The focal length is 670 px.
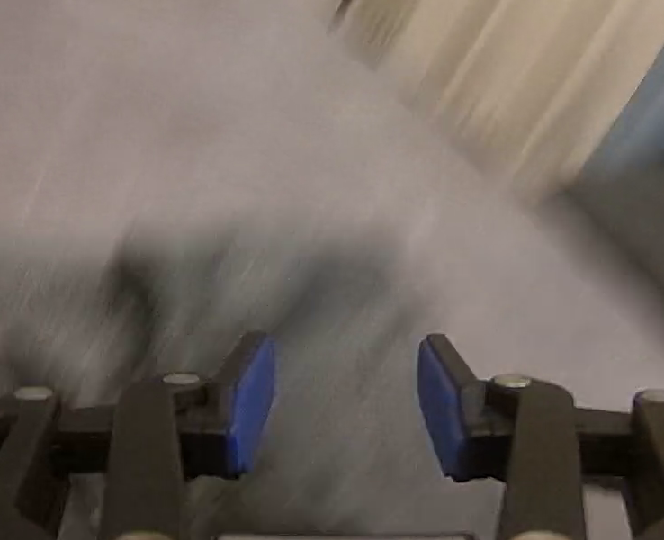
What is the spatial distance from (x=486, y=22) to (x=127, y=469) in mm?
1686

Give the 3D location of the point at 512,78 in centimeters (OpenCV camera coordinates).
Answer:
(44.4, -46.5, 156.9)

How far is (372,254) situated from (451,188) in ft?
0.41

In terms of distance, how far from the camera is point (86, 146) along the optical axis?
0.30 metres

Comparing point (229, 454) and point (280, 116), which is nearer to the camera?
point (229, 454)

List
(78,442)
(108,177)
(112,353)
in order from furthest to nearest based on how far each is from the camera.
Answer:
(108,177), (112,353), (78,442)

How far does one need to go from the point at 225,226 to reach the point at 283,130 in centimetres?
11.4

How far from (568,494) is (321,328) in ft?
0.65

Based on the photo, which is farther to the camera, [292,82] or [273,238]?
[292,82]

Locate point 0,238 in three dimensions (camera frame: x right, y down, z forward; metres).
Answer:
(-0.129, -0.010, 0.240)

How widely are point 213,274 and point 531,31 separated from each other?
57.33 inches

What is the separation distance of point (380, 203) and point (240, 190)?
8.7cm

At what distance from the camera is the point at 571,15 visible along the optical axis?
1.43m

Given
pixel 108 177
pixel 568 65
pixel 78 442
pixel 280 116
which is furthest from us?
pixel 568 65

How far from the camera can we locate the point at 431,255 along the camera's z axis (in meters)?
0.36

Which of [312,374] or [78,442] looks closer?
[78,442]

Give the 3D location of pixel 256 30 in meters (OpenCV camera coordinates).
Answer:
(-0.060, -0.188, 0.506)

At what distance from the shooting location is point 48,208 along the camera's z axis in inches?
10.41

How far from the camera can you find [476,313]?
0.33 m

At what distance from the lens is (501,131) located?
163.0cm

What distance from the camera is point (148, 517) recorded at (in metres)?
0.07

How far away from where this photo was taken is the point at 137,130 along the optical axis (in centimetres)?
33.2

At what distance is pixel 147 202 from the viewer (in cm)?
29.3
